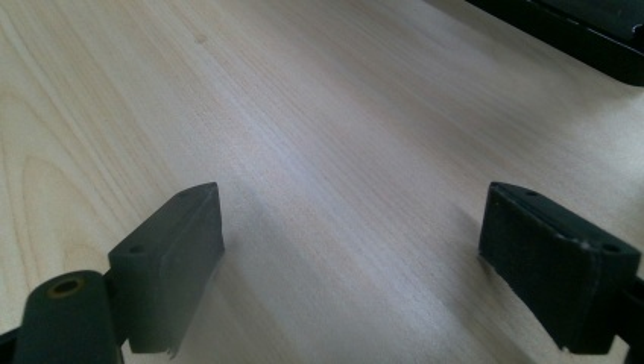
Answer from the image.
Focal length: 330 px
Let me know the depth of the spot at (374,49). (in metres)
0.145 metres.
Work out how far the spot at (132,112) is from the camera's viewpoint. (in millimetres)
130 millimetres.
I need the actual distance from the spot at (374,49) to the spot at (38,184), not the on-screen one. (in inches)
5.5 inches.
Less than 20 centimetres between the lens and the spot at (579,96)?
Yes.
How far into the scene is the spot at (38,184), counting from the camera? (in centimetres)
11.4 centimetres.
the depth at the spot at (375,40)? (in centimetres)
14.8 centimetres.
